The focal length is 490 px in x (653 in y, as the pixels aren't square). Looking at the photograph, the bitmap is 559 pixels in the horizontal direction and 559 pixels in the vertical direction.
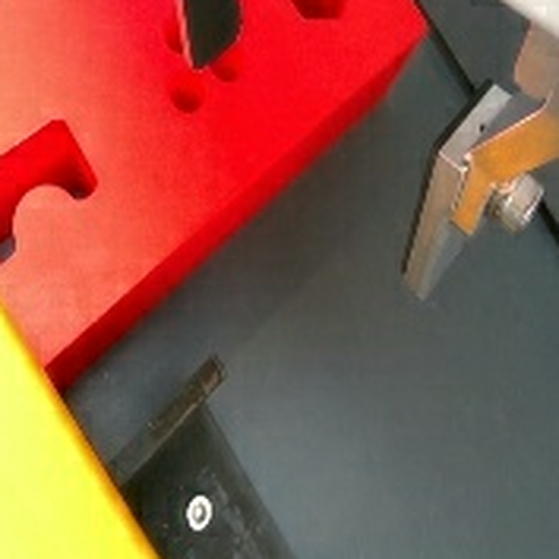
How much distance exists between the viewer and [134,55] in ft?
0.635

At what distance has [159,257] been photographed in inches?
7.09

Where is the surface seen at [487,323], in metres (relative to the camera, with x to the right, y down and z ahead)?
(0.113, 0.018, 0.268)

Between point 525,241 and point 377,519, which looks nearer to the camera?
point 377,519

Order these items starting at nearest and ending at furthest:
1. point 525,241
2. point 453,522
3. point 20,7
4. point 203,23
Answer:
point 203,23 < point 20,7 < point 453,522 < point 525,241

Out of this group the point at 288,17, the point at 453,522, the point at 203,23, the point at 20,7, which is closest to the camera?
the point at 203,23

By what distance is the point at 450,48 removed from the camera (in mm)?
292

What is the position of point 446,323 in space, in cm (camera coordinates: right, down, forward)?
(8.9, 1.7, 26.2)

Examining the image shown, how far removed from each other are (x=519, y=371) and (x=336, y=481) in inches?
4.50

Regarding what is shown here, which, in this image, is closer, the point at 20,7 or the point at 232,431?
the point at 20,7

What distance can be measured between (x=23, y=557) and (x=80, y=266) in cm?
7.2

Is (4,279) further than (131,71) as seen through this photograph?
No

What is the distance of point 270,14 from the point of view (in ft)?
0.700

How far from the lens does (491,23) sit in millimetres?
279

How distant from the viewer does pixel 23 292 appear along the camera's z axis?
0.167 metres

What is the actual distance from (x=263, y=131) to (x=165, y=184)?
0.044m

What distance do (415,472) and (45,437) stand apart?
0.174 m

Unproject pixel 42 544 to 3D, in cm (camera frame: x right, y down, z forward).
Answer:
(-6.1, 5.1, 13.1)

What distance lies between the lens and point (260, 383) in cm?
23.1

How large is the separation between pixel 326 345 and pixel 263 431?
1.72 inches

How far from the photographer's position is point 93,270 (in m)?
0.174

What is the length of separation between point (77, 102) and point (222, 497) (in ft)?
0.435

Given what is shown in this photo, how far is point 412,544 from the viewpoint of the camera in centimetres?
23.4
